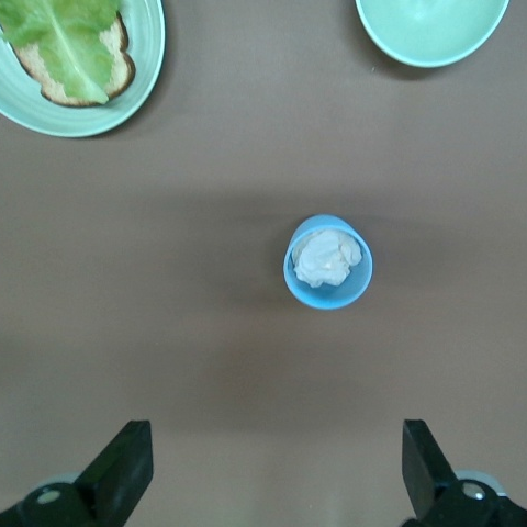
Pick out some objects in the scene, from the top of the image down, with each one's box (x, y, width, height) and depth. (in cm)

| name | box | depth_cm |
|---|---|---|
| mint green plate | [356, 0, 152, 67] | 39.8 |
| bread slice | [12, 13, 124, 95] | 38.9 |
| blue cup | [283, 214, 90, 96] | 40.6 |
| white crumpled tissue | [292, 229, 69, 59] | 41.7 |

